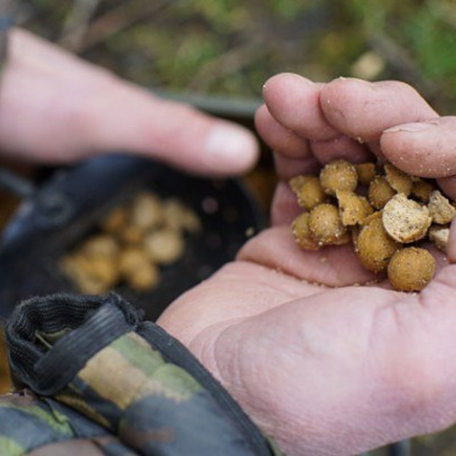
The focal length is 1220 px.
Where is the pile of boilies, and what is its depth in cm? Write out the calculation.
Position in the image: (131, 245)
Opposite edges: (72, 280), (191, 210)
Apparent size = sqrt((191 - 72)^2 + (280 - 210)^2) = 138 px
Physical size ≈ 5.8 cm
Depth = focal length * physical size / apparent size = 1220 * 5.8 / 138 = 51.3 cm
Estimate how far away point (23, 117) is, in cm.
50.8
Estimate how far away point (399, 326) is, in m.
0.308
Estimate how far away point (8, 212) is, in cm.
53.4
